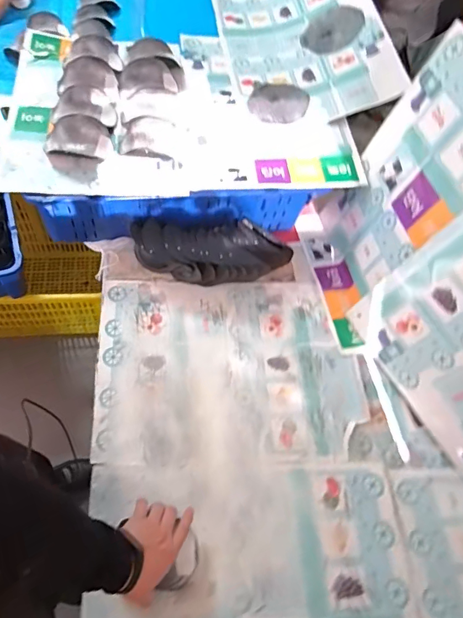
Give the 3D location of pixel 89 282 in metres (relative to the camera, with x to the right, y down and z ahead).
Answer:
(-0.613, -0.112, 1.770)

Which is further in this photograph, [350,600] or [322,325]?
[322,325]

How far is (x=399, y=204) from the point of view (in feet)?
2.885

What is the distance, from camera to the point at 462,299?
0.774 meters

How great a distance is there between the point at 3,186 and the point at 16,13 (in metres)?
1.006

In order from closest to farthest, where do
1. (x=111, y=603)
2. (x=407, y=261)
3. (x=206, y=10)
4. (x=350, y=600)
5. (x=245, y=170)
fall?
(x=111, y=603) → (x=350, y=600) → (x=407, y=261) → (x=245, y=170) → (x=206, y=10)

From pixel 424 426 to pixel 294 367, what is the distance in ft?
0.909

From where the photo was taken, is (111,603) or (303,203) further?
(303,203)

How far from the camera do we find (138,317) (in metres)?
0.900

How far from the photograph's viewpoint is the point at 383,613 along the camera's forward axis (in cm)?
72.1

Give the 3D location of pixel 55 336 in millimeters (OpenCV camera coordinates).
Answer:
(-717, 113, 1654)

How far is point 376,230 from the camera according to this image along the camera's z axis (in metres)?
0.928

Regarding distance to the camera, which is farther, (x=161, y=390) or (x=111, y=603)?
(x=161, y=390)

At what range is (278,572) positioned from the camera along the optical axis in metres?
0.716

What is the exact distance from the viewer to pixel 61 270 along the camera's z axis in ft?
5.937

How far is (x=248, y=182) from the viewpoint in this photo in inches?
36.84

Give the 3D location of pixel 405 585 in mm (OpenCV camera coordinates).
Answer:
(287, 464, 752)

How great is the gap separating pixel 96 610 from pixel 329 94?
3.829 ft

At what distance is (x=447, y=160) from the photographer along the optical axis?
0.787m

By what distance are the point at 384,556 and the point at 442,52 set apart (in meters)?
0.884

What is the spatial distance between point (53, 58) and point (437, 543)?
1.347m

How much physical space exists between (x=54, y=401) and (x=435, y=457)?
1.266 metres

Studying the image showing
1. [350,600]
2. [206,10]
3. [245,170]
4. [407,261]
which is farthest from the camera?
[206,10]
